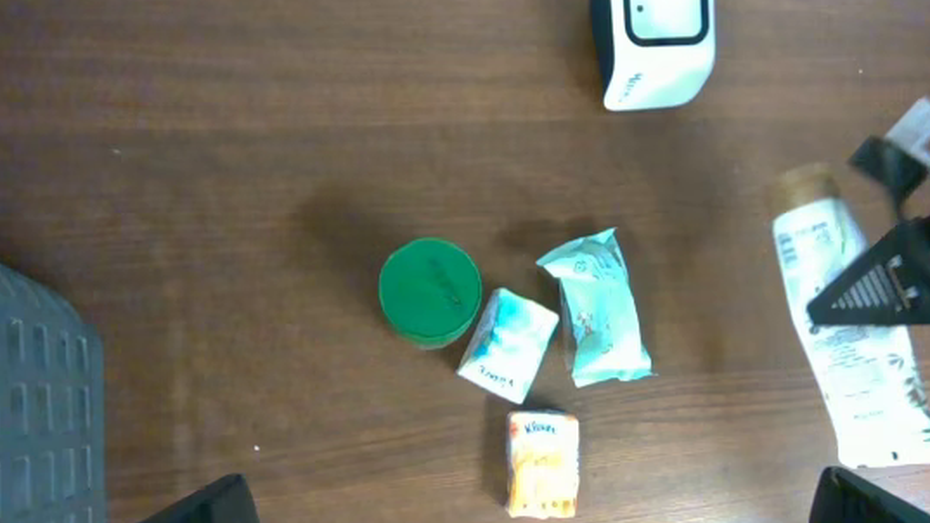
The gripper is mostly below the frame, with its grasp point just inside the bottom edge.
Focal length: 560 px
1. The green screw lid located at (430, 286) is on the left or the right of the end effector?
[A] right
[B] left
[B] left
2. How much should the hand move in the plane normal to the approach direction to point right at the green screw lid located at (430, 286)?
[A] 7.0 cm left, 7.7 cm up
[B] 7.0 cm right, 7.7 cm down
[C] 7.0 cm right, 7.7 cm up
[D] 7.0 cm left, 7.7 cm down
[D] 7.0 cm left, 7.7 cm down
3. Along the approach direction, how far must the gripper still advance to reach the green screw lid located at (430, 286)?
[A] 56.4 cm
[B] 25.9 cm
[B] 25.9 cm
